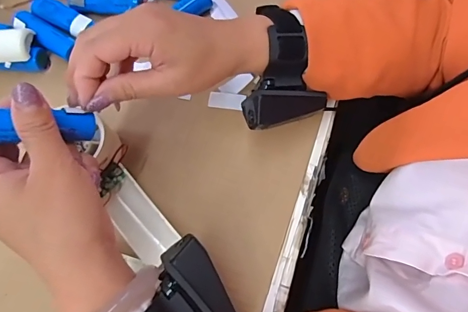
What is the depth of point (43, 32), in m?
0.37
